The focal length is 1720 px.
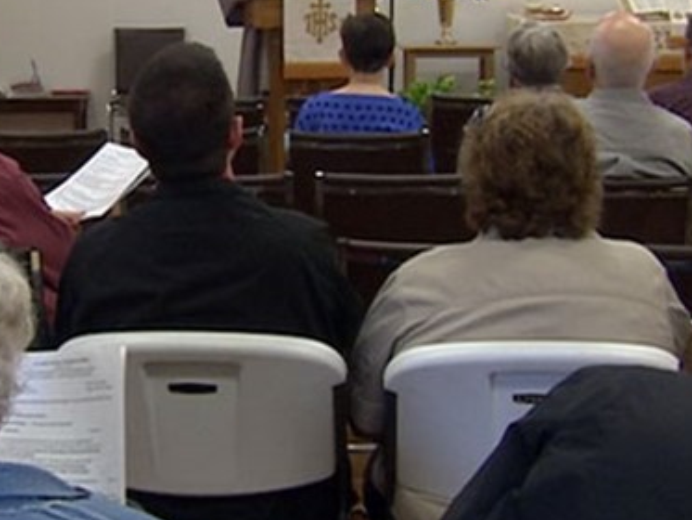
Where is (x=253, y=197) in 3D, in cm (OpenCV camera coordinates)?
(-16, -11, 290)

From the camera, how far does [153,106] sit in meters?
2.85

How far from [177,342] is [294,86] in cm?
492

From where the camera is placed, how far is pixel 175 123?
2.82 m

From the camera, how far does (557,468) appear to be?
179 centimetres

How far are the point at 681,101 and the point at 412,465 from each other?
10.1 ft

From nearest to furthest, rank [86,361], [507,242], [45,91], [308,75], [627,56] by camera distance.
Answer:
1. [86,361]
2. [507,242]
3. [627,56]
4. [308,75]
5. [45,91]

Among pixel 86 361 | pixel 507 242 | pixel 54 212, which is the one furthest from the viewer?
pixel 54 212

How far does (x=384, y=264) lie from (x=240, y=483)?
71cm

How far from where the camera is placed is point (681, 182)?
153 inches

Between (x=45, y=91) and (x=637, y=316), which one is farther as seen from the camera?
(x=45, y=91)

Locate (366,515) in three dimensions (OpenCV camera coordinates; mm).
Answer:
(35, 434, 2948)

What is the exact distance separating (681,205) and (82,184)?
1341 mm

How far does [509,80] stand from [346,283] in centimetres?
217

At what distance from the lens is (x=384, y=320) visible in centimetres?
278

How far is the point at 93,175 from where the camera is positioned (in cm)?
382

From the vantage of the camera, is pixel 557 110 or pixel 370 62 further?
pixel 370 62

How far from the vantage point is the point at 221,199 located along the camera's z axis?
281cm

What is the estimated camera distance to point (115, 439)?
7.49 ft

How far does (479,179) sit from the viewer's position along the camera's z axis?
2.78 m

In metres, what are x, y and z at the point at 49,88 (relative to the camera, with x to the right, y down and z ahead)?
(-1.67, -0.96, 9.62)

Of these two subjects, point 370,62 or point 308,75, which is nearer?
point 370,62

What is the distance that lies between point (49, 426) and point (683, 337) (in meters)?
1.08
